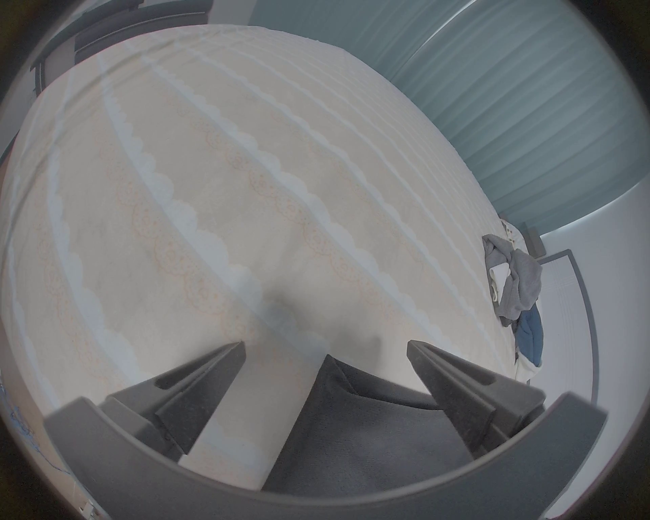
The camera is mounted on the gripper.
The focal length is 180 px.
Of the spot at pixel x=447, y=199 and the spot at pixel x=415, y=173, the camera is closer to the spot at pixel x=415, y=173.
Of the two, the spot at pixel x=419, y=355 and the spot at pixel x=253, y=255, the one nearest the camera is the spot at pixel x=419, y=355.
The additional distance from the camera to the spot at pixel x=407, y=113, beyond the spot at pixel x=285, y=213, is 33.1 centimetres.
From the lens, the spot at pixel x=437, y=226 is about 22.7 centimetres away.
Measured point to point, the spot at pixel x=407, y=113 and the spot at pixel x=415, y=173 are 42.4 centimetres apart.
The vector from the spot at pixel x=447, y=199 to the spot at pixel x=437, y=226 has a length of 12.9 centimetres.
